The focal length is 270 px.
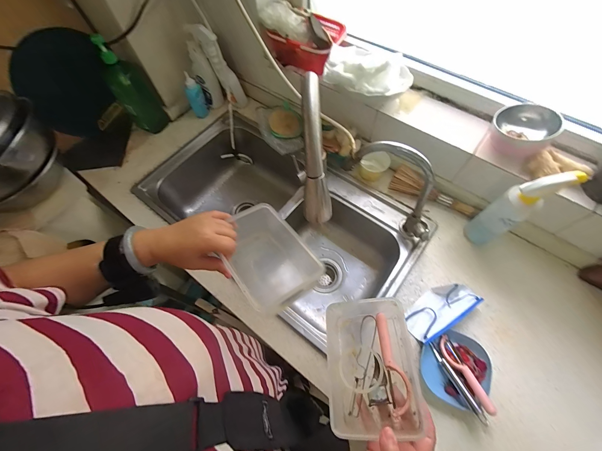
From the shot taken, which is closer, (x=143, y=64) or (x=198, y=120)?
(x=143, y=64)

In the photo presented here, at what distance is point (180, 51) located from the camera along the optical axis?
79.7 cm

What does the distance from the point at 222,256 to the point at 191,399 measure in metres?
0.19

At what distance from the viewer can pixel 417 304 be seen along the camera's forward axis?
24.10 inches

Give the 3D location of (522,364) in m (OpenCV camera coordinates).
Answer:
(0.465, 0.292, 0.557)

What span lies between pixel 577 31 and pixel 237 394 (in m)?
1.45

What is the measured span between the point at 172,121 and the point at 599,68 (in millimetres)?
1491

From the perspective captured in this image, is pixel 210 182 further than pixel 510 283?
Yes

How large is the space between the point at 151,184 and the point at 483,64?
1.33 m

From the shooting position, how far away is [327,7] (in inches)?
34.22

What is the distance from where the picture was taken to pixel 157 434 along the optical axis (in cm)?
22.6

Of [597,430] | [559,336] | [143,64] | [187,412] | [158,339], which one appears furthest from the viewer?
[143,64]

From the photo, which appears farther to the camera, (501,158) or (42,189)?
(42,189)

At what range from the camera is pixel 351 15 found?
3.031 ft

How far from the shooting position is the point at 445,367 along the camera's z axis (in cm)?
54.1

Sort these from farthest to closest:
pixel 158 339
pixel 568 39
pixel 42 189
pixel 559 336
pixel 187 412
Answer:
pixel 568 39 → pixel 42 189 → pixel 559 336 → pixel 158 339 → pixel 187 412

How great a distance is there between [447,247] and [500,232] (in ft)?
0.39

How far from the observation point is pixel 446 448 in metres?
0.51

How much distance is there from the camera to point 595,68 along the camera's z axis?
91.8cm

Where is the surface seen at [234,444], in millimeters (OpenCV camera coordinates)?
(-73, 237, 287)

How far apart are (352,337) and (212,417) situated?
9.94 inches

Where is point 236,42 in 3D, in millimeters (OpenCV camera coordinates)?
(-209, -595, 861)

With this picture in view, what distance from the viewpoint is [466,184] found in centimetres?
68.6
